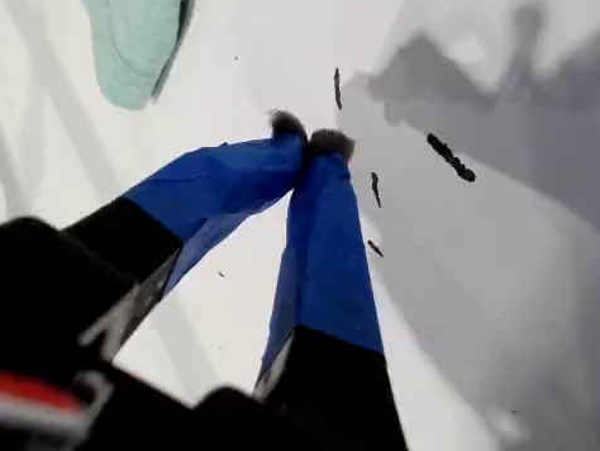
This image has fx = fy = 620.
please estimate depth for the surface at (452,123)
The surface at (452,123) sits about 16.6 cm away.
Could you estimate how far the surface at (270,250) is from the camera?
The camera is 24.2 cm from the surface at (270,250).
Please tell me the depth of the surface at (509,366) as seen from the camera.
Its depth is about 17.0 cm.
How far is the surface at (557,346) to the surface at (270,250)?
My estimate is 11.6 cm.
